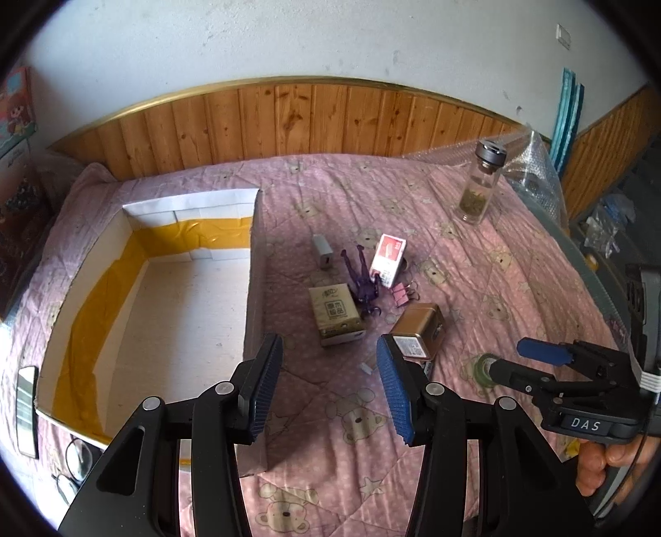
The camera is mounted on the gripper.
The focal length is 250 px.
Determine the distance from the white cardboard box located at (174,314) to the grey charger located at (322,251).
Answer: 9.1 inches
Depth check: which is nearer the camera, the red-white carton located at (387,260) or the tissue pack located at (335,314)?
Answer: The tissue pack
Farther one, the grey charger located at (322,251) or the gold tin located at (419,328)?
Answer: The grey charger
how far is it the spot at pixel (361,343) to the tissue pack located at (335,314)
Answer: 1.9 inches
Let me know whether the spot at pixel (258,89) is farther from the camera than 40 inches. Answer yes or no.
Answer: No
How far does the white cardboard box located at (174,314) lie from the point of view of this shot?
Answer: 12.0 inches
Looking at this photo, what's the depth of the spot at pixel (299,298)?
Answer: 13.5 inches
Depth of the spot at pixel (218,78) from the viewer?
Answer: 17.5 inches
